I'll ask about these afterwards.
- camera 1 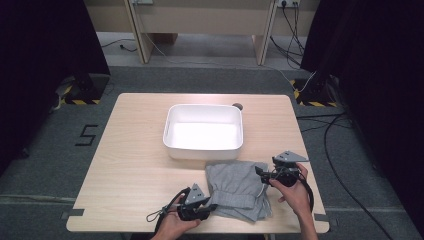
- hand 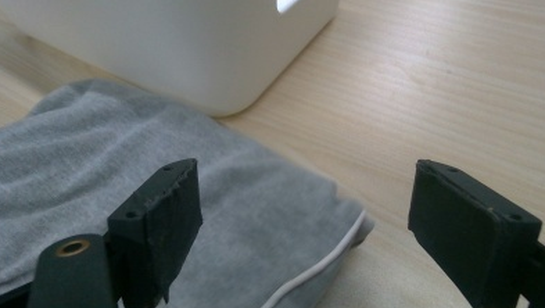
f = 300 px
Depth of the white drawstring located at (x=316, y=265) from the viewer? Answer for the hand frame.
14.1 cm
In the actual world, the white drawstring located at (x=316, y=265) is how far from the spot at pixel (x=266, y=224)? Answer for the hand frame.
3.2 cm
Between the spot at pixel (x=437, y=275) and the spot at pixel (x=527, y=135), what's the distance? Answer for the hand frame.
11.5 cm
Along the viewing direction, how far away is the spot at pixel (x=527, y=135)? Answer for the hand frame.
18.3 cm
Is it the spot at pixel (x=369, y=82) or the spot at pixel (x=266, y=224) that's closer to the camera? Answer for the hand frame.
the spot at pixel (x=266, y=224)
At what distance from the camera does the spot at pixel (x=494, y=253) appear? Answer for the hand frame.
6.5 cm
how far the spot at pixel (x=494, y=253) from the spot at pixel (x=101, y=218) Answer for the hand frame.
17.0 cm
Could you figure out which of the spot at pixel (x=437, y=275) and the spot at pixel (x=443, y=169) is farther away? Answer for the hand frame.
the spot at pixel (x=437, y=275)
